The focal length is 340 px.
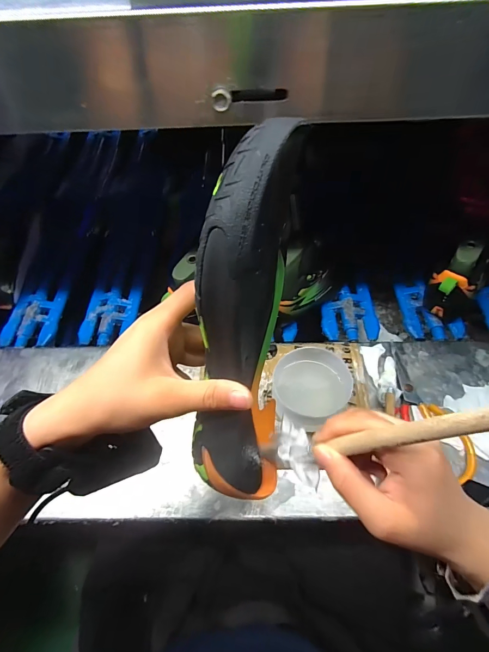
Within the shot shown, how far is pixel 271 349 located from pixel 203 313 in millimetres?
336

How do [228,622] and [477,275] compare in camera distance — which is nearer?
[228,622]

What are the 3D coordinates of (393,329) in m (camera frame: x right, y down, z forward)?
(0.301, 0.007, 0.685)

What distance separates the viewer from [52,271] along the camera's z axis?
0.673 meters

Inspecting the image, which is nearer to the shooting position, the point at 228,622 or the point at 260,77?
the point at 228,622

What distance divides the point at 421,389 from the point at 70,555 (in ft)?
2.086

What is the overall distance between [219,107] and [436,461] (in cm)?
29.6

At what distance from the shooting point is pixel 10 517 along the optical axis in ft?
0.737

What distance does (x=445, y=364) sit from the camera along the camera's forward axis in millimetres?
505

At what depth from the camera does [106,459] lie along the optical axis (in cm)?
25.1

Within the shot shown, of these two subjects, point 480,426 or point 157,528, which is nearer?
point 480,426

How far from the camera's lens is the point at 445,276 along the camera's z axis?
51.2 centimetres

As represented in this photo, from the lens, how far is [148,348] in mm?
203

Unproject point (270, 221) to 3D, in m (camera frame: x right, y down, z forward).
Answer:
(0.018, -0.071, 0.230)

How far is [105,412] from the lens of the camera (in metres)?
0.192

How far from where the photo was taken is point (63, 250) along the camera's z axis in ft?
2.296

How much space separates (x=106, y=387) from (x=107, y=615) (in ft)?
1.447

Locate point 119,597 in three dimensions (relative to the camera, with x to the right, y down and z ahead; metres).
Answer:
(-0.169, 0.369, 0.459)

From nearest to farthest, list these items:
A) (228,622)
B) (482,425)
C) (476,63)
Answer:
(482,425) < (228,622) < (476,63)

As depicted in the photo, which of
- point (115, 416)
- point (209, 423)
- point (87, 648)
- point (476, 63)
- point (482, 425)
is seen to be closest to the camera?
point (482, 425)

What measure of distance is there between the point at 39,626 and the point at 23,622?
0.104 feet

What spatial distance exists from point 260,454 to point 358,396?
0.237m

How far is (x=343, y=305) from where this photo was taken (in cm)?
59.9
